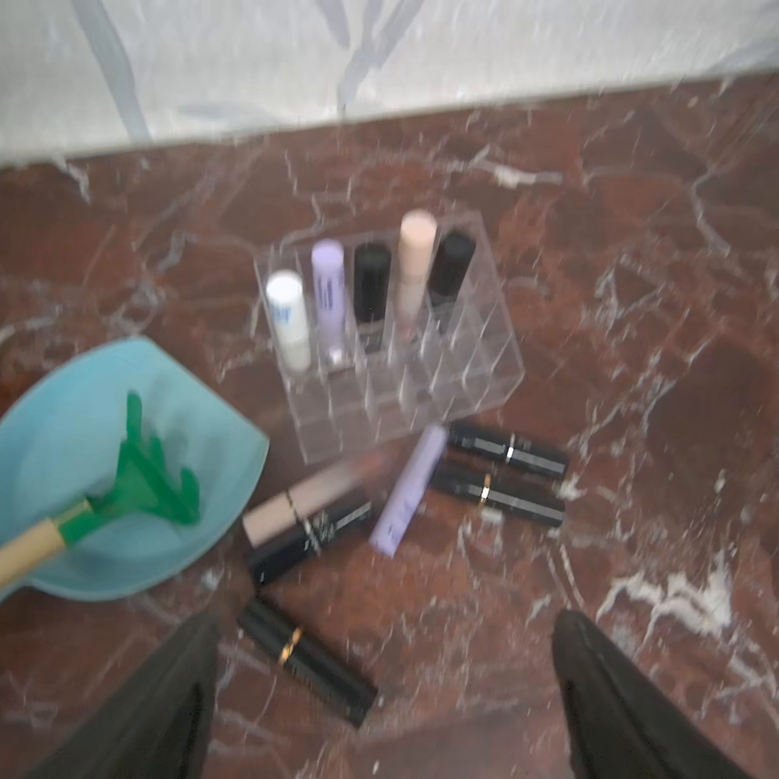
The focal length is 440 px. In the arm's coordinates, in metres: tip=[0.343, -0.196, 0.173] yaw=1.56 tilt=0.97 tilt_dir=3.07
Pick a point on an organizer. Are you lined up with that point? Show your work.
Organizer: pixel (439, 374)
Going straight down, the gripper lands at: (356, 639)
Offset right in the picture: about 0.053 m
Offset up in the picture: about 0.153 m
Picture right, in the arm's axes = (cos(yaw), sin(yaw)) = (cos(1.56), sin(1.56)) = (0.011, 1.000)
Picture up, in the arm's axes = (-sin(yaw), cos(yaw)) = (-1.000, 0.011)
Move = offset right * picture right + offset up * picture up = 0.053 * (0.011, 1.000) + 0.153 * (-1.000, 0.011) = (-0.152, 0.055) m
Target = tip + move = (0.343, -0.196) + (-0.152, 0.055) = (0.191, -0.141) m
Length of the move = sqrt((-0.152)^2 + 0.055^2) = 0.162 m
Lined up (within 0.02 m)? 0.162 >= 0.02, so no
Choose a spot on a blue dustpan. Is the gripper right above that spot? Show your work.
Blue dustpan: pixel (50, 452)
Going straight down, the gripper lands at: (356, 639)
Offset right in the picture: about -0.191 m
Offset up in the picture: about 0.094 m
Picture right, in the arm's axes = (cos(yaw), sin(yaw)) = (cos(1.56), sin(1.56)) = (0.011, 1.000)
Picture up, in the arm's axes = (-sin(yaw), cos(yaw)) = (-1.000, 0.011)
Move = offset right * picture right + offset up * picture up = -0.191 * (0.011, 1.000) + 0.094 * (-1.000, 0.011) = (-0.096, -0.190) m
Target = tip + move = (0.343, -0.196) + (-0.096, -0.190) = (0.247, -0.386) m
Length of the move = sqrt((-0.096)^2 + (-0.190)^2) = 0.213 m
Lined up (within 0.02 m)? 0.213 >= 0.02, so no
